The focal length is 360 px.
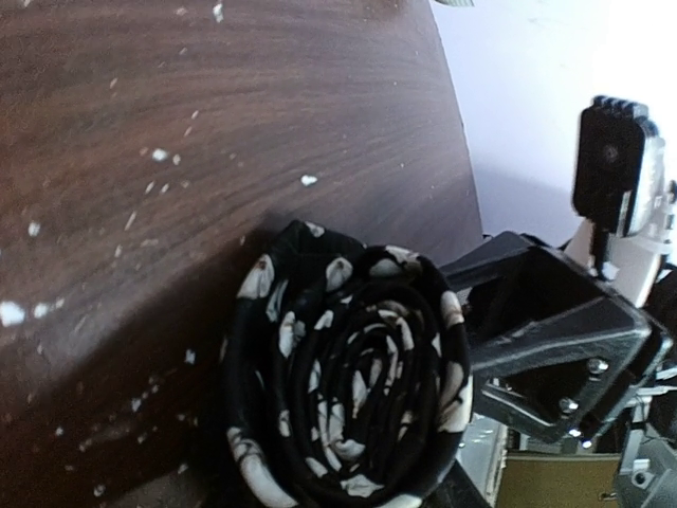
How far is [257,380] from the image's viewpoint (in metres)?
0.08

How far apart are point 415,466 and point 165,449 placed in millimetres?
58

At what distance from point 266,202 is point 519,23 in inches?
19.41

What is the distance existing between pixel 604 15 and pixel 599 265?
18.13 inches

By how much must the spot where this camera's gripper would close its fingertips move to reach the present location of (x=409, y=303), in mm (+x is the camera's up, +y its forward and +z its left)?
(42, 1, -16)

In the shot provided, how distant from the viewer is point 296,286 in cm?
9.7

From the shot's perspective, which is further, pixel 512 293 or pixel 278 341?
pixel 512 293

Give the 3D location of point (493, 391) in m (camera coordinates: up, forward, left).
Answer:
(-0.044, 0.111, -0.050)

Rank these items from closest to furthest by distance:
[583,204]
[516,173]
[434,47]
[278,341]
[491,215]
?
[278,341]
[583,204]
[434,47]
[516,173]
[491,215]

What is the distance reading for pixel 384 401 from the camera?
0.08 metres

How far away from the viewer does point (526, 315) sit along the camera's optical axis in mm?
158

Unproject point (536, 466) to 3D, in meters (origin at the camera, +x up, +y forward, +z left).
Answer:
(-1.532, 2.146, -1.430)

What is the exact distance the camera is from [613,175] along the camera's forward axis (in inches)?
4.28

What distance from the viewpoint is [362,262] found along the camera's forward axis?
105 millimetres

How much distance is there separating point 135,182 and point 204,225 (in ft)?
0.07

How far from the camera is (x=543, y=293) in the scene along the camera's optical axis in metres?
0.15

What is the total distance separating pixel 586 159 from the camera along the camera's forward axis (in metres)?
0.12

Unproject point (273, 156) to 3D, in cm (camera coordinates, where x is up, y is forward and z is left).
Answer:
(3.6, 11.2, 2.5)

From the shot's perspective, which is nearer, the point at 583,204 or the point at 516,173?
the point at 583,204

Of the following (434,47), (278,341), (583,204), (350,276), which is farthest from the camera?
(434,47)

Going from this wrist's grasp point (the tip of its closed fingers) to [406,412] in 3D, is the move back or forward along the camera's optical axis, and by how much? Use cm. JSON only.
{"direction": "back", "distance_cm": 1.8}

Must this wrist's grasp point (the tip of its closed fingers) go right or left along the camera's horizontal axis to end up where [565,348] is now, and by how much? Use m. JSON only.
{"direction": "right", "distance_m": 0.070}

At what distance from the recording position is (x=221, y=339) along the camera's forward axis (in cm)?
9.0

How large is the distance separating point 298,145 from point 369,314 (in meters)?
0.07

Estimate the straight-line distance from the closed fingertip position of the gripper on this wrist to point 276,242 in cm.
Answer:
6.2

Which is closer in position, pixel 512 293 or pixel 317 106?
pixel 317 106

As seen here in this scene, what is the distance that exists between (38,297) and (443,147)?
32.3 cm
